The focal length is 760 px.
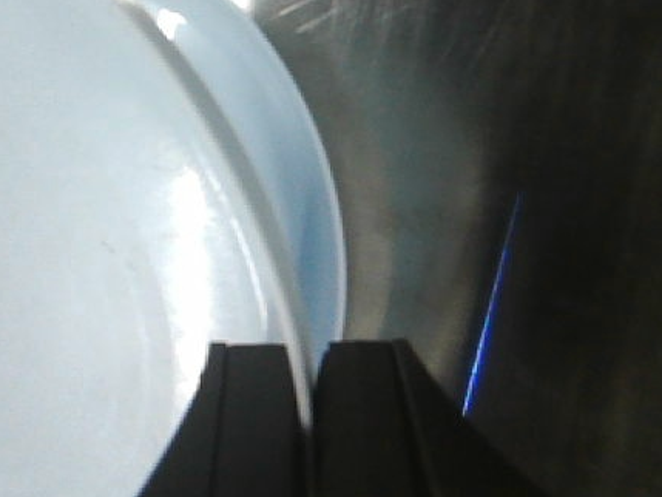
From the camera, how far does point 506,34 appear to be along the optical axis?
0.588 ft

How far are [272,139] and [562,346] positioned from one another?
0.088 meters

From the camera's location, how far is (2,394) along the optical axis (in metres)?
0.156

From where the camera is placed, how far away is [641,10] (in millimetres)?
169

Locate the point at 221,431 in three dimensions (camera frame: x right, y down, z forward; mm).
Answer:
(-13, 22, 93)

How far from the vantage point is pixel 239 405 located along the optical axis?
0.097m

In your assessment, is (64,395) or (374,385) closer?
(374,385)

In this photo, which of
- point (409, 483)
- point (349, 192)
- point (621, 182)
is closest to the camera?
point (409, 483)

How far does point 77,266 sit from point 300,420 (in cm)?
6.8

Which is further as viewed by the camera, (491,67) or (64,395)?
(491,67)

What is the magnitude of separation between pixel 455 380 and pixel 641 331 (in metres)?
0.044

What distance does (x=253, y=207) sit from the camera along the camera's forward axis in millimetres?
129

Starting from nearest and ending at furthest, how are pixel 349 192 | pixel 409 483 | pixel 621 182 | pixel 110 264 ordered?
pixel 409 483 → pixel 110 264 → pixel 621 182 → pixel 349 192

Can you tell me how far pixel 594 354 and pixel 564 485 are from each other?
0.033 metres

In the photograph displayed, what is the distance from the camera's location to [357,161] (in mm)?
194

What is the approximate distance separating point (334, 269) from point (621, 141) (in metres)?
0.075

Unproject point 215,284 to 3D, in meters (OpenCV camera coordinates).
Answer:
(-0.021, 0.007, 0.138)

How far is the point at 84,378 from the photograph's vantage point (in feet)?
0.495

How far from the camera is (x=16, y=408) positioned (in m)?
0.156

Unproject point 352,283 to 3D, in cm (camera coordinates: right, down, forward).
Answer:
(0.6, 0.9, 19.9)

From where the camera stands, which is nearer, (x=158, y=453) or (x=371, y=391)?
(x=371, y=391)

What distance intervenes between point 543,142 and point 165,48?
0.099m

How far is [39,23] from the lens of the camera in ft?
0.429
